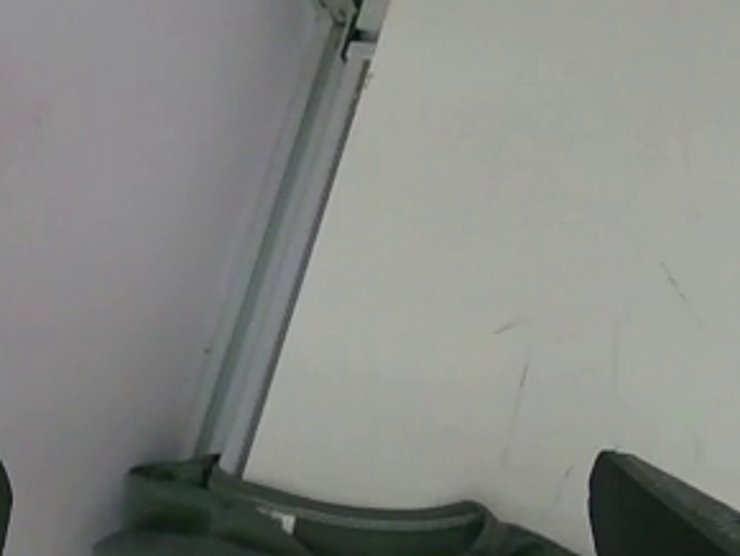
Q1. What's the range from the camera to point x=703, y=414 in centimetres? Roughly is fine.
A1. ~42cm

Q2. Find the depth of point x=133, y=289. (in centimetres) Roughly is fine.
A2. ~46cm

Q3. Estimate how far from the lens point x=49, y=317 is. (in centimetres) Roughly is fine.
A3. ~41cm

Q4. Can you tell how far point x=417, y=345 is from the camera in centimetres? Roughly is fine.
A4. ~47cm

